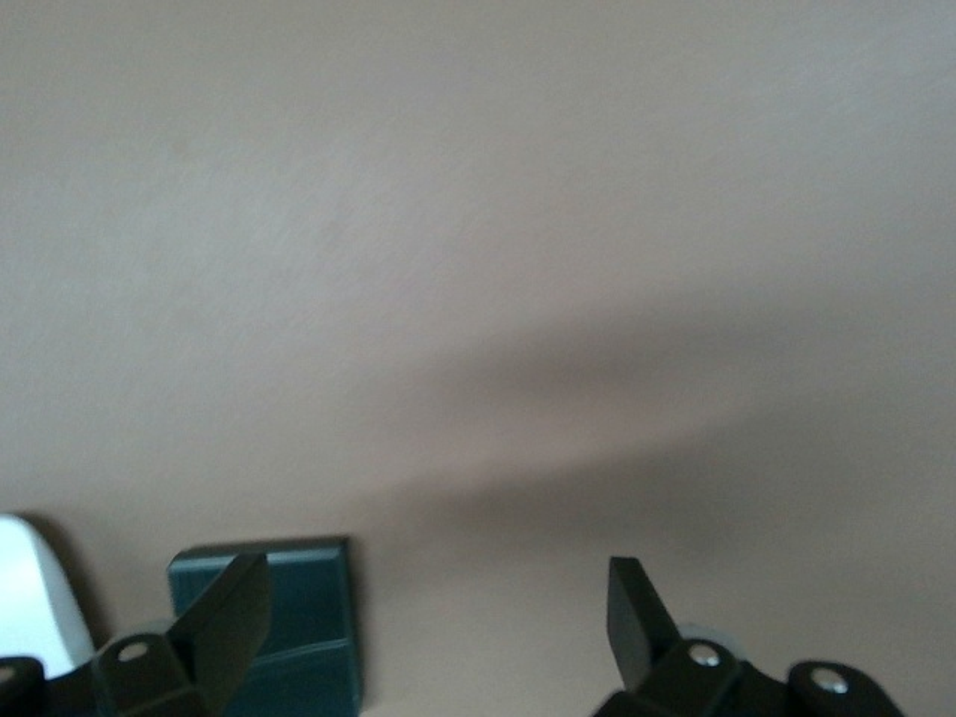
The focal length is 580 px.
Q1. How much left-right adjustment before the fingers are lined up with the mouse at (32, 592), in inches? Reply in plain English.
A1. To line the gripper up with the mouse at (32, 592), it needs to move 7 inches to the left.

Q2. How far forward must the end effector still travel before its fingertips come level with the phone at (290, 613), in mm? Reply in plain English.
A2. Depth-wise, along the approach, the phone at (290, 613) lies in front of the fingers by 70 millimeters.

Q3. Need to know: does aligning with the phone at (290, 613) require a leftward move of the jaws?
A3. Yes.

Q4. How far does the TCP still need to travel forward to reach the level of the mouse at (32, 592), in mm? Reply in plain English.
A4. The forward offset of the mouse at (32, 592) from the gripper's fingertips along the gripper's pointing direction is 69 millimeters.

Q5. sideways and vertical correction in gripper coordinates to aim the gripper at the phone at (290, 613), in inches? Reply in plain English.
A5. To center the phone at (290, 613) on the tool axis, the gripper moves 3 inches to the left and 2 inches down.

